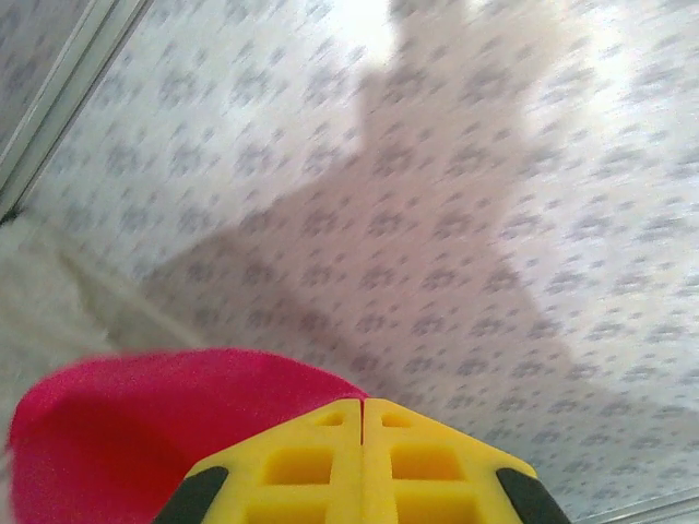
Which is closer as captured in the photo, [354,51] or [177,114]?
[354,51]

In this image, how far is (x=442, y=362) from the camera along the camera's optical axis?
2.274ft

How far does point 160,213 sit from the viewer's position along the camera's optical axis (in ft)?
1.920

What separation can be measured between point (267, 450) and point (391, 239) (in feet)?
1.692

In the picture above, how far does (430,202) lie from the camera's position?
543mm

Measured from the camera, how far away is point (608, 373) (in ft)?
2.219

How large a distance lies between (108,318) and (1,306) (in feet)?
0.398

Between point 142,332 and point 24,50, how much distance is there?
0.375m

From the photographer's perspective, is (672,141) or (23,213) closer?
(672,141)

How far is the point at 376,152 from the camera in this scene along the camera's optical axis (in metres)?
0.513

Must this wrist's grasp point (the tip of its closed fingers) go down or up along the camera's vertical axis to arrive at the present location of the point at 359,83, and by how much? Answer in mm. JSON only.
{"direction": "up", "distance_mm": 233}

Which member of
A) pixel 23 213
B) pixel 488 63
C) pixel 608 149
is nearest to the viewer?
pixel 488 63

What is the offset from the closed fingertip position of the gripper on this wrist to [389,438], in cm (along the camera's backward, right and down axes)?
(2.1, 0.4, -0.5)

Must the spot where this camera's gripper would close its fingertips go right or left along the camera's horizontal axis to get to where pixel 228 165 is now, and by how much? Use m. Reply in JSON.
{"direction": "left", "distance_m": 0.160}

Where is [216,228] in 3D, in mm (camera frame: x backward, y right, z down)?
(-591, -190, -47)

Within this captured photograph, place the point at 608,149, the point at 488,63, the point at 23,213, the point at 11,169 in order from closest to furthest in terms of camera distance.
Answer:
1. the point at 488,63
2. the point at 608,149
3. the point at 11,169
4. the point at 23,213

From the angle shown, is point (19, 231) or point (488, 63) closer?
point (488, 63)

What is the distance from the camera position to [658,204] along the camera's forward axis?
1.702 ft

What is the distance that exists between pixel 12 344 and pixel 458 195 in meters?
0.553

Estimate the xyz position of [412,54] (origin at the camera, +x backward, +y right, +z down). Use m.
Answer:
(-0.452, 0.061, -0.221)

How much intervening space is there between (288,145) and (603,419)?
69.2 centimetres

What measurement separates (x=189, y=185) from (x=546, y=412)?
2.230 feet

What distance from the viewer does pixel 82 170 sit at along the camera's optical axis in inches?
22.04

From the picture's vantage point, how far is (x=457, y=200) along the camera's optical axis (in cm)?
53.8

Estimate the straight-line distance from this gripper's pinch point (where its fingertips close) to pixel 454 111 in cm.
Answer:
45.1

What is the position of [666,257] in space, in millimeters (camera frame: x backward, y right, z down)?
(-556, 409, -7)

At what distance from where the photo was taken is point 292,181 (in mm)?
543
